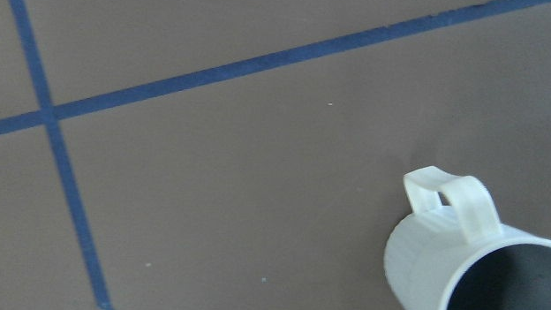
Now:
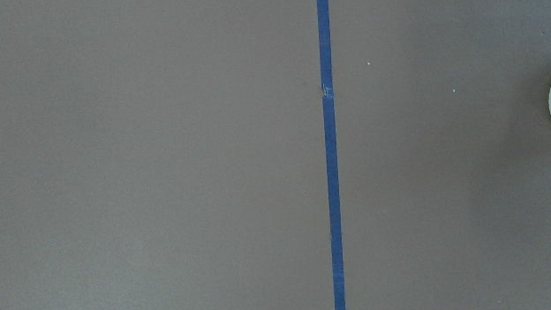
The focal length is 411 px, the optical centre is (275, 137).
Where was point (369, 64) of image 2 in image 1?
[148, 264]
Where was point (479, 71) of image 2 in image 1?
[290, 248]
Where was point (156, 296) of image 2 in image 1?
out of view
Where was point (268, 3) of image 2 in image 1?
[6, 211]
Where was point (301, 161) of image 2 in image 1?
out of view
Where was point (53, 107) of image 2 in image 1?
out of view
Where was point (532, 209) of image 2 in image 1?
out of view
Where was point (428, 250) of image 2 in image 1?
out of view
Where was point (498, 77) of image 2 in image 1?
[315, 251]
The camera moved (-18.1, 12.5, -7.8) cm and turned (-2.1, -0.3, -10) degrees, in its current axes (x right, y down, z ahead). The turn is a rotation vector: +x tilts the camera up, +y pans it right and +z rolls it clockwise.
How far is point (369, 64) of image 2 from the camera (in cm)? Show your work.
Match in image 1: (148, 264)
Lens distortion: small
Corrected for the turn = (148, 264) rotated by (2.1, 0.3, 10) degrees = (133, 224)
Parallax in x = 133 − 369 = -236 px
Pixels from centre = 133 − 275 = -142 px
Depth = (focal length × move right − pixels from centre × move ahead) ÷ parallax = (411 × (-18.1) − (-142) × (-7.8)) ÷ (-236) = (-7439.1 − 1107.6) ÷ (-236) = -8546.7 ÷ (-236) = 36.2 cm
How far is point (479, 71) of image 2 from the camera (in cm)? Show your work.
Match in image 1: (290, 248)
Lens distortion: small
Corrected for the turn = (290, 248) rotated by (2.1, 0.3, 10) degrees = (274, 233)
Parallax in x = 274 − 479 = -205 px
Pixels from centre = 274 − 275 = -1 px
Depth = (focal length × move right − pixels from centre × move ahead) ÷ parallax = (411 × (-18.1) − (-1) × (-7.8)) ÷ (-205) = (-7439.1 − 7.8) ÷ (-205) = -7446.9 ÷ (-205) = 36.3 cm
